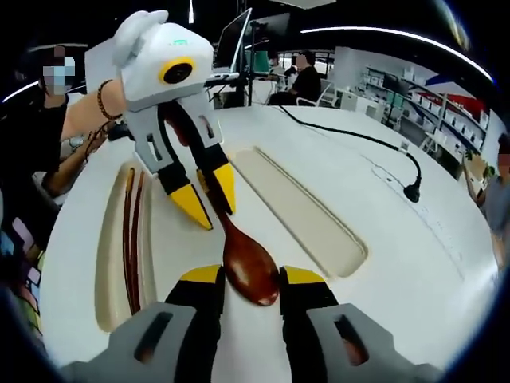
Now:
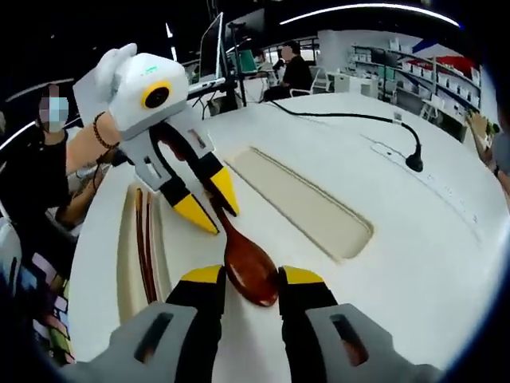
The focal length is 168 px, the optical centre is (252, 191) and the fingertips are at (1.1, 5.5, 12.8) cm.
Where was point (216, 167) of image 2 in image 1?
[221, 161]
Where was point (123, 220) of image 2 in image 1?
[111, 199]
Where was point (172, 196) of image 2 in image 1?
[170, 183]
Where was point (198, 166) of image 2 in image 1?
[202, 155]
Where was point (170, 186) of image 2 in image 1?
[169, 171]
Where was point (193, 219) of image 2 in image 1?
[188, 210]
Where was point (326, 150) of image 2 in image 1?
[328, 164]
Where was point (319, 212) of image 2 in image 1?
[316, 225]
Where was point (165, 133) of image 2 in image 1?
[174, 115]
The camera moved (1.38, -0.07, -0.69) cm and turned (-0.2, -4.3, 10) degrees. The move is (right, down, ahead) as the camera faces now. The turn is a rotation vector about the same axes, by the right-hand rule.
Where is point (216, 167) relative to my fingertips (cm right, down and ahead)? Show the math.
Match in image 1: (221, 161)
Lens distortion: small
Without the rotation = (221, 161) rotated by (0.2, 4.3, -10) degrees = (229, 165)
Disparity in x = 229 - 216 = 13 px
Pixels from centre = 229 - 252 = -23 px
Depth = (focal length * move right - pixels from centre * move ahead) / disparity = (168 * 1.38 - (-23) * (-0.69)) / 13 = (231.84 - 15.87) / 13 = 215.97 / 13 = 16.6 cm
Right of the camera: about -3.7 cm
Down from the camera: about -2.3 cm
Offset = (right, down, depth) - fingertips = (-3.7, -2.3, 16.6) - (1.1, 5.5, 12.8) = (-4.8, -7.8, 3.8) cm
If I closed now, would that point be between the fingertips? no
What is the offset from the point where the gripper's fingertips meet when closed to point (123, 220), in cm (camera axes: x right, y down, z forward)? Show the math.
Match in image 1: (111, 199)
Lens distortion: too large to triangulate
Estimated depth: about 17.3 cm
Right of the camera: about -17.1 cm
Down from the camera: about 3.9 cm
Offset = (right, down, depth) - fingertips = (-17.1, 3.9, 17.3) - (1.1, 5.5, 12.8) = (-18.2, -1.6, 4.5) cm
If I closed now, would that point be between the fingertips? no
